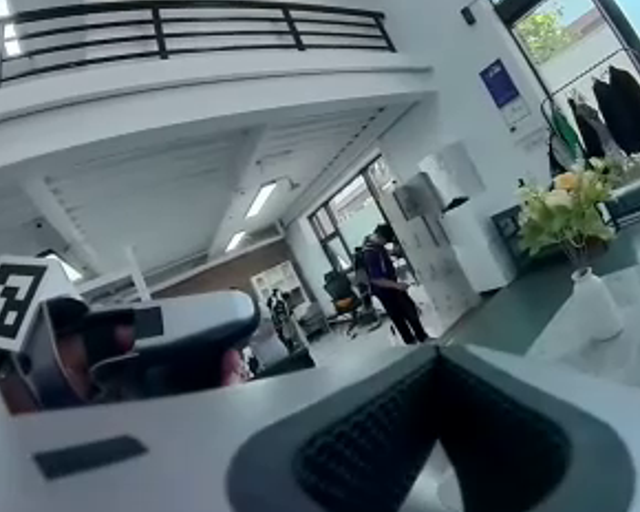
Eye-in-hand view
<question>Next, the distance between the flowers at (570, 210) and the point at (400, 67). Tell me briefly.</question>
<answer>About 3.39 metres apart.</answer>
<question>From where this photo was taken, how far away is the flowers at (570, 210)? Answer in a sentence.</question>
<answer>That's 0.42 metres.</answer>
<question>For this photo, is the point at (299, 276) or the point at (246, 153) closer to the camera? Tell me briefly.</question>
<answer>Going with the point at (246, 153).</answer>
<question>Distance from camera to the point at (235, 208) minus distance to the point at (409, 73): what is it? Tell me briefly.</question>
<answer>1.68 metres farther.</answer>
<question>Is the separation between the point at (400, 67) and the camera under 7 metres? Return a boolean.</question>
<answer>true</answer>
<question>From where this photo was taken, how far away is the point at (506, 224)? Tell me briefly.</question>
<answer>Around 3.15 metres.</answer>
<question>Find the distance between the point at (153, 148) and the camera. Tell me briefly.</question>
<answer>Estimated at 3.06 metres.</answer>
